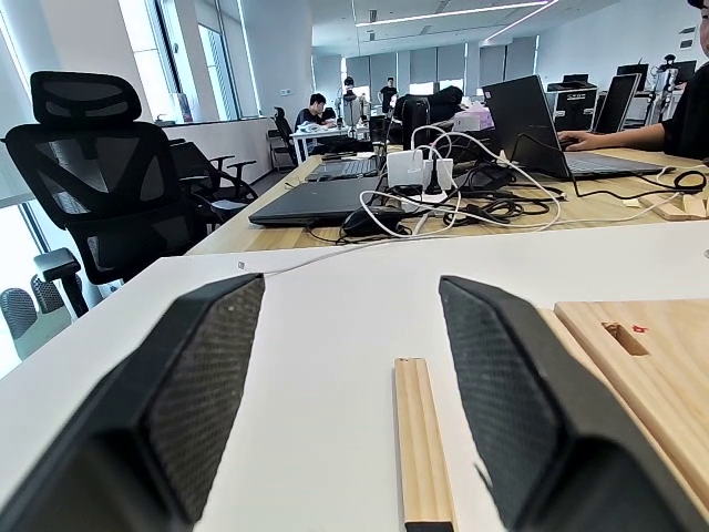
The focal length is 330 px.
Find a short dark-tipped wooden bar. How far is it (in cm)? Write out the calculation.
Location: (422, 443)
Edge pixels: (398, 447), (441, 443)
Size in the image = √((441 - 398)² + (447 - 443)²) = 43 px
Physical size ≈ 2.4 cm
Distance = focal length · physical size / size in the image = 330 · 2.4 / 43 = 18.4 cm
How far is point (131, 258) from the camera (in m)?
1.199
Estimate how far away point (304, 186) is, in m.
0.889
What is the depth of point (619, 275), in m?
0.357
